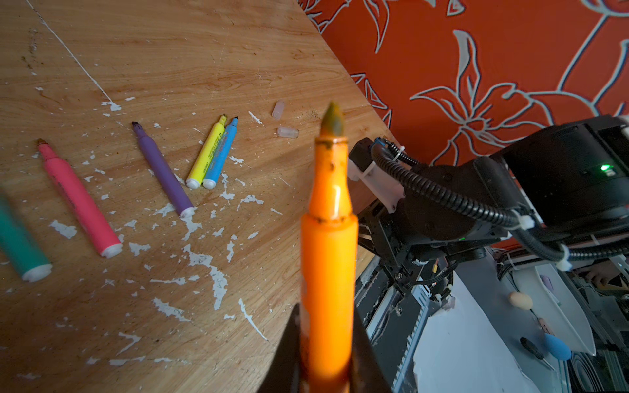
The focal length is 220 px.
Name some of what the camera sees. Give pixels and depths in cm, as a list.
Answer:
- orange pen (328, 238): 5.1 cm

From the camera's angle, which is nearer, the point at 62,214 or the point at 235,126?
the point at 62,214

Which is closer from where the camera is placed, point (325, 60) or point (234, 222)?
point (234, 222)

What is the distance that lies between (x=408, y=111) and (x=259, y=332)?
0.637 meters

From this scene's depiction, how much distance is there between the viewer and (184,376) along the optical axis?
0.193m

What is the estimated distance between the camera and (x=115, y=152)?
0.784 ft

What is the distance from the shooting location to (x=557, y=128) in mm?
184

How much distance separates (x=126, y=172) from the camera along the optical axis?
0.236 meters

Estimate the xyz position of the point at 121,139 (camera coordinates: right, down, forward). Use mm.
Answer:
(-223, -52, 248)

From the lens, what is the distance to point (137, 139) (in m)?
0.253

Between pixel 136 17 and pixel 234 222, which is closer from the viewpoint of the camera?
pixel 234 222

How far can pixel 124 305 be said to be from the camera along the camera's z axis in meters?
0.193

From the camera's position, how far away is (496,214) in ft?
0.469

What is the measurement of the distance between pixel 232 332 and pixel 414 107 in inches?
25.84

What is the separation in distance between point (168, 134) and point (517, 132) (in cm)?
70.3

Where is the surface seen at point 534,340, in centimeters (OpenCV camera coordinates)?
(52.4, 34.8, 54.0)

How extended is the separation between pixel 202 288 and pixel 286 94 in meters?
0.349

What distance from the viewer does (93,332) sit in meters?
0.177
